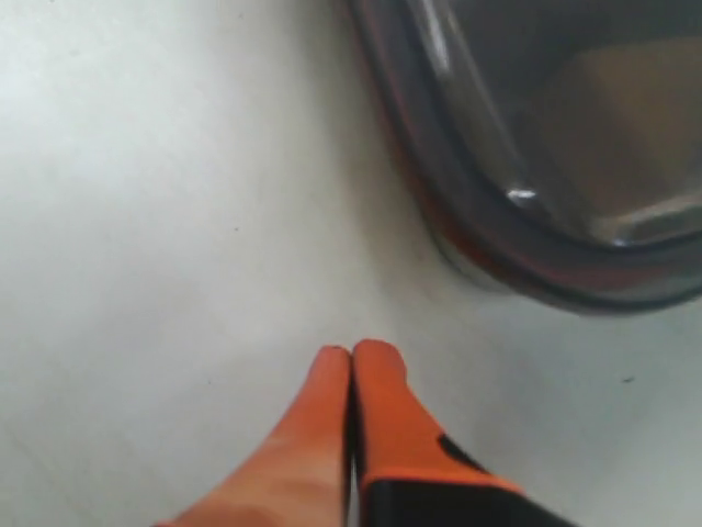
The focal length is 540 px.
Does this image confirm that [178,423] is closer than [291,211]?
Yes

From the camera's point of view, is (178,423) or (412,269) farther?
(412,269)

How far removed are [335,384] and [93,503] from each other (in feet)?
0.252

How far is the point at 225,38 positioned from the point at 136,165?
0.171 ft

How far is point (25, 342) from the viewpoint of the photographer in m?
0.136

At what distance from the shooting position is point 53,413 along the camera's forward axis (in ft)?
0.437

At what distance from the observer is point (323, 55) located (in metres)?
0.184

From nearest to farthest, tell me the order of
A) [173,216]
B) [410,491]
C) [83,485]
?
[410,491], [83,485], [173,216]

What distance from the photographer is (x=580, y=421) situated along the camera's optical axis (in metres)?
0.167

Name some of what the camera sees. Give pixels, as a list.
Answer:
- lid (483, 210)
- cheese (625, 122)

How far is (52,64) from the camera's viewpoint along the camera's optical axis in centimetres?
15.8

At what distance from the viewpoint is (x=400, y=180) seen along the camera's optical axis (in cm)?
17.7

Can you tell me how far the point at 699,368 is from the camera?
0.605 ft

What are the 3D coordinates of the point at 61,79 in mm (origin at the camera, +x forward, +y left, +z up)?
(158, 83, 46)

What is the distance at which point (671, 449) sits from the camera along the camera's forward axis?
172 mm

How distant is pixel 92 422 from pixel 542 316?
0.133 m

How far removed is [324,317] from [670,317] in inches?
4.79

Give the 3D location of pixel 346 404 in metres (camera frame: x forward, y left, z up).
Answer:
(0.091, 0.001, -0.028)
